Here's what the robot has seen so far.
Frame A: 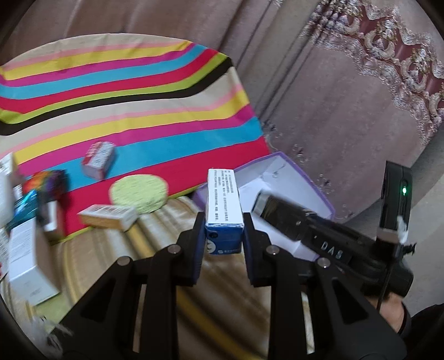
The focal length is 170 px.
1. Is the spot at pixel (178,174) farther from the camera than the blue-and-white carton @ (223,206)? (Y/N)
Y.
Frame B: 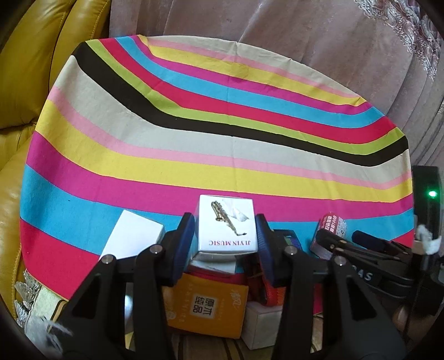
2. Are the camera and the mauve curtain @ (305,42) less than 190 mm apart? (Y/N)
N.
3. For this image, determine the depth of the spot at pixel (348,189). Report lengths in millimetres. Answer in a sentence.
The image puts the spot at pixel (348,189) at a depth of 280 mm.
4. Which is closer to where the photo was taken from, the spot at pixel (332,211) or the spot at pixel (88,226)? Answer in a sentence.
Looking at the spot at pixel (332,211) and the spot at pixel (88,226), the camera sits closer to the spot at pixel (88,226).
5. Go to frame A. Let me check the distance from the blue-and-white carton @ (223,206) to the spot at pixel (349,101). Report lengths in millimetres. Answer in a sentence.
Measured in 3D, the distance from the blue-and-white carton @ (223,206) to the spot at pixel (349,101) is 995 mm.
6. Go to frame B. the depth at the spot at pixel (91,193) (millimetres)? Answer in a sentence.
The camera sees the spot at pixel (91,193) at a depth of 166 mm.
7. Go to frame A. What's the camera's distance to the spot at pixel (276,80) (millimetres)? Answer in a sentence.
The spot at pixel (276,80) appears at a camera distance of 899 mm.
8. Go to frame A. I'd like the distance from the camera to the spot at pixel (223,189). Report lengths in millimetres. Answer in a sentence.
The z-distance from the camera to the spot at pixel (223,189) is 137 mm.
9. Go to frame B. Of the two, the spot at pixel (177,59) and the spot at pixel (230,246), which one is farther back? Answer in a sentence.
Ranking the spot at pixel (177,59) and the spot at pixel (230,246) by depth, the farther comes out as the spot at pixel (177,59).
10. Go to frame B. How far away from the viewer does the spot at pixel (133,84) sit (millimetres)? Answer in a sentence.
The camera is separated from the spot at pixel (133,84) by 251 mm.
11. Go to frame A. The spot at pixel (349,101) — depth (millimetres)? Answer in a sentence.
The spot at pixel (349,101) is at a depth of 694 mm.
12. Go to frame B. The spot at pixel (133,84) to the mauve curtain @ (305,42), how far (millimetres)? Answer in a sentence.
The mauve curtain @ (305,42) lies at a distance from the spot at pixel (133,84) of about 513 mm.
